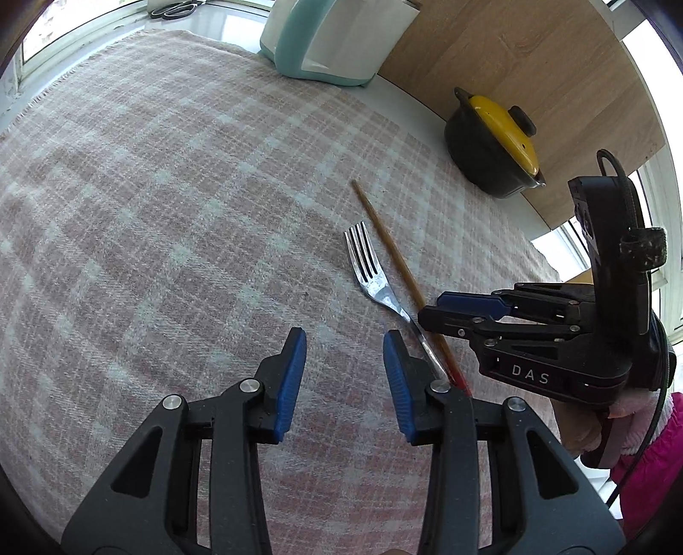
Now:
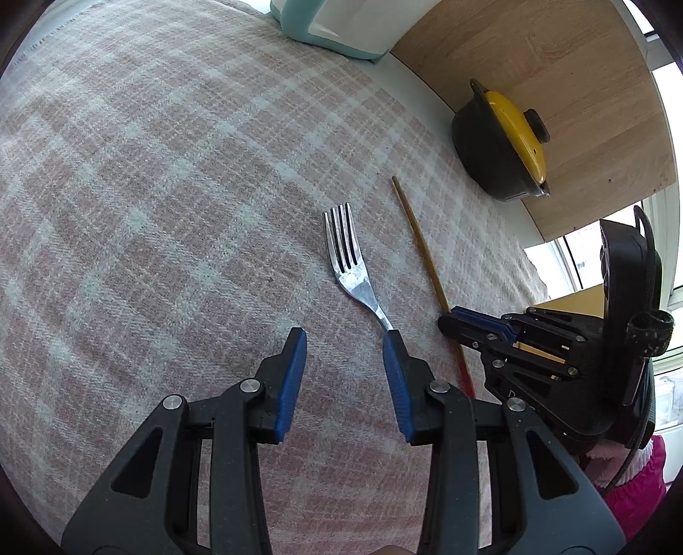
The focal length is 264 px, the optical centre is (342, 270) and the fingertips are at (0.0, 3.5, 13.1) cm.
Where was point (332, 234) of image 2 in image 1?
[353, 250]
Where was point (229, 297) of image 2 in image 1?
[273, 312]
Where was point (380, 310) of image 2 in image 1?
[402, 310]
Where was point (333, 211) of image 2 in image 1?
[351, 230]
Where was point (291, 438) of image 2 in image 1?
[337, 430]
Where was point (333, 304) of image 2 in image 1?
[361, 310]
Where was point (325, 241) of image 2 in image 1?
[348, 257]
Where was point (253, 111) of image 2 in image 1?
[267, 150]
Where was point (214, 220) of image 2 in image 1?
[250, 249]
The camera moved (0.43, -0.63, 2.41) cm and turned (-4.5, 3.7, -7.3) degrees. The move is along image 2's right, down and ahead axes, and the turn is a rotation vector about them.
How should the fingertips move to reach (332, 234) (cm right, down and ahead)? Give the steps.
In image 1: (353, 250)
Lens distortion: small
Corrected for the turn = (353, 250) rotated by (4.5, -3.7, 7.3) degrees = (340, 230)
Shift in x = 340 - 332 = 8 px, too small to triangulate
Depth ≈ 15.9 cm
Right of the camera = (x - centre x) · depth / focal length = (332 - 342) · 15.9 / 264 = -0.6 cm
Down from the camera = (y - centre y) · depth / focal length = (234 - 270) · 15.9 / 264 = -2.2 cm
Offset = (right, down, depth) - fingertips = (-0.6, -2.2, 15.9) - (0.0, 3.5, 13.1) = (-0.6, -5.7, 2.8) cm
If I closed now, would that point be between the fingertips? no
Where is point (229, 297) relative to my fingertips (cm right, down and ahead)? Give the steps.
In image 1: (273, 312)
Lens distortion: too large to triangulate
Depth ≈ 12.0 cm
Right of the camera ≈ -5.5 cm
Down from the camera ≈ 1.3 cm
Offset = (right, down, depth) - fingertips = (-5.5, 1.3, 12.0) - (0.0, 3.5, 13.1) = (-5.5, -2.2, -1.1) cm
If I closed now, would that point be between the fingertips? no
